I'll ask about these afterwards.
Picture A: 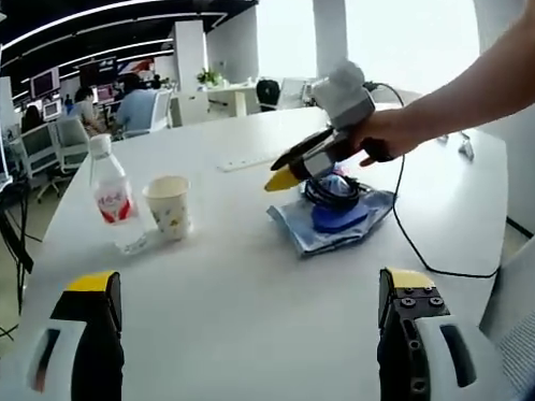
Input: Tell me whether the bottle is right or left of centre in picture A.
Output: left
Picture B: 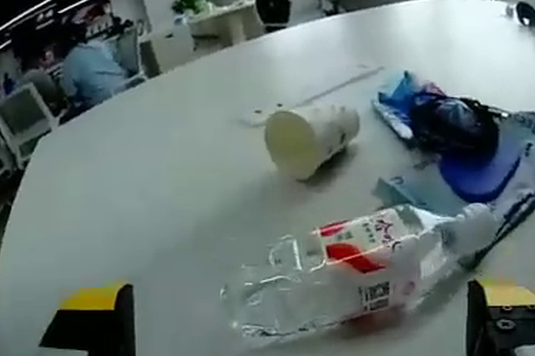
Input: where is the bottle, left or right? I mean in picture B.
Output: right
